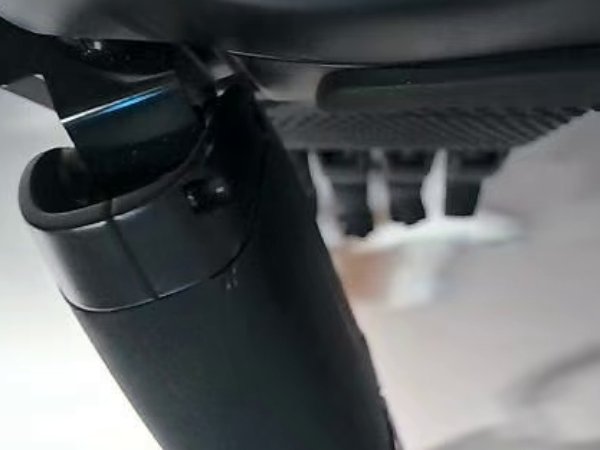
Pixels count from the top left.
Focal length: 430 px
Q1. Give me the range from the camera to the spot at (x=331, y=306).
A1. 8.2 centimetres

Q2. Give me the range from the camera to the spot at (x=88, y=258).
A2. 6.7 centimetres

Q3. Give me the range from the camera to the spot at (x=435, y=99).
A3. 7.1 centimetres

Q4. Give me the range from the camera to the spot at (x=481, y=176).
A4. 15.8 centimetres

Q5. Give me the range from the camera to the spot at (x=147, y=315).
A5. 6.7 centimetres

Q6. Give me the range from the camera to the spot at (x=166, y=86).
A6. 6.3 centimetres

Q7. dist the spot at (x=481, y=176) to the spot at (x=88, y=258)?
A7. 13.6 centimetres

